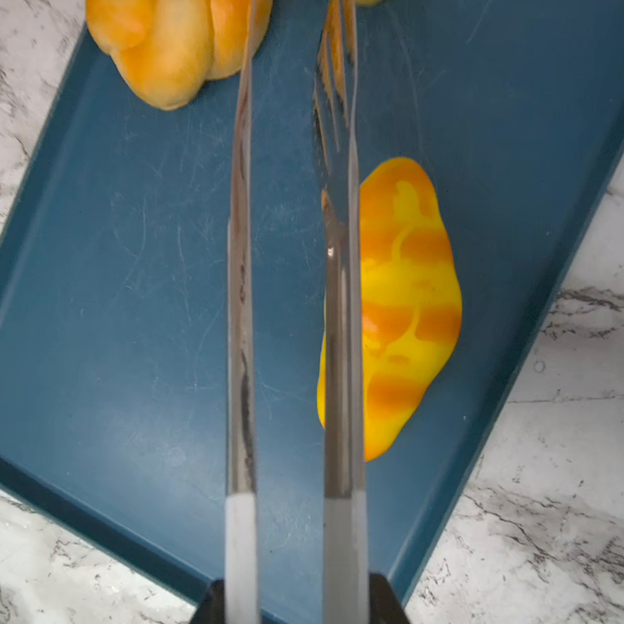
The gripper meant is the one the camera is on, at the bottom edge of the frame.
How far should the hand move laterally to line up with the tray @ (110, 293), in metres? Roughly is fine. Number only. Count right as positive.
-0.10
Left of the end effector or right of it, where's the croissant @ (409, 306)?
right
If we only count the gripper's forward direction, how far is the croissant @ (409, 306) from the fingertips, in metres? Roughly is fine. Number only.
0.11
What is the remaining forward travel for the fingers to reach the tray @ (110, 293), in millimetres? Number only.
163
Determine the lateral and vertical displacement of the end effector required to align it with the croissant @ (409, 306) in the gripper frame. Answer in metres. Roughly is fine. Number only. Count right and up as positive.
0.05, 0.03
